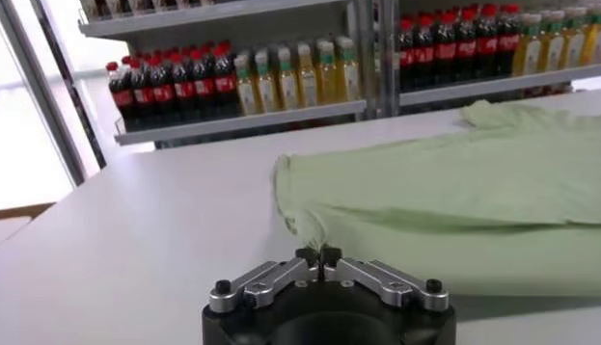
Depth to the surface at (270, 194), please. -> Around 17.0 in
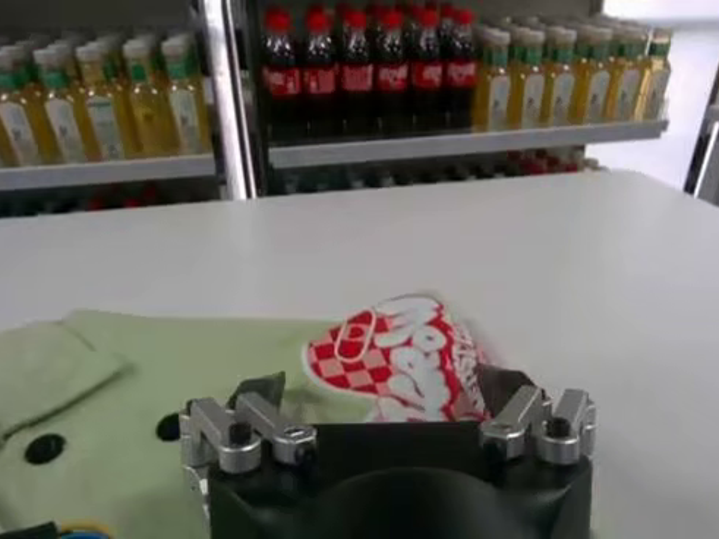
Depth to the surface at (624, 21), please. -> Around 43.8 in
